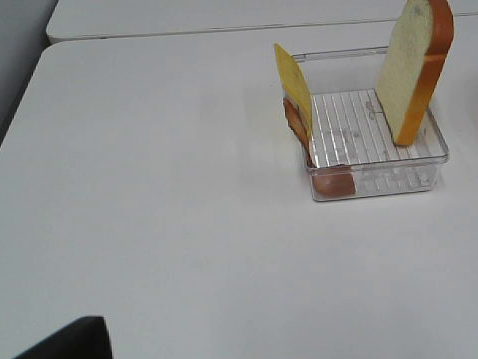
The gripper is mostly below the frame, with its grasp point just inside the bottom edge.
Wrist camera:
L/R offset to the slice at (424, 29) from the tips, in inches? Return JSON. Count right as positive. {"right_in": 4.5}
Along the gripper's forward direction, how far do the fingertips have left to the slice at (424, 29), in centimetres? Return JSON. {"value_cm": 39.0}
